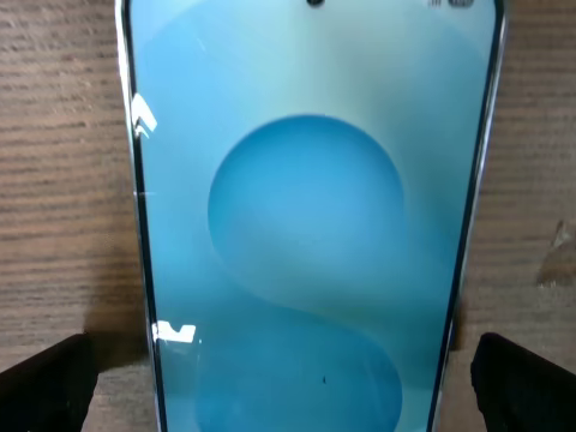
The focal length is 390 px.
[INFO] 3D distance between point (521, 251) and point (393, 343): 3.9cm
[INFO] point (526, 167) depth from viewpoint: 8.8cm
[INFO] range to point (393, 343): 9.6cm
